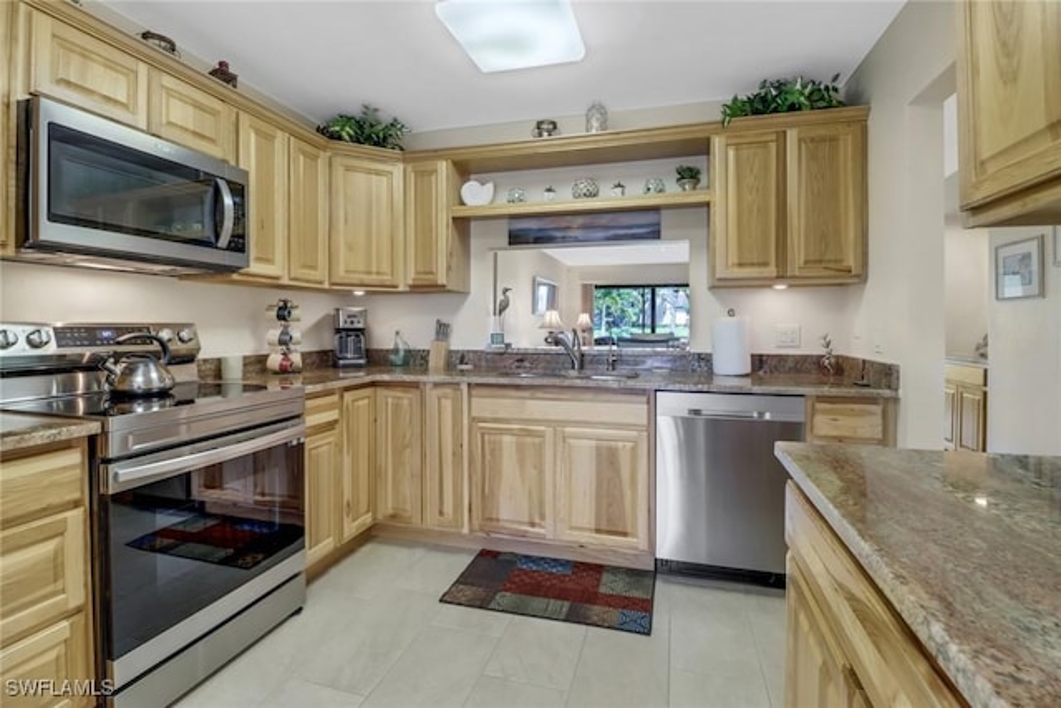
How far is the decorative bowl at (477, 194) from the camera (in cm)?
313.5
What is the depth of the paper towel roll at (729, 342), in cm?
275.8
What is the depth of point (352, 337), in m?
3.26
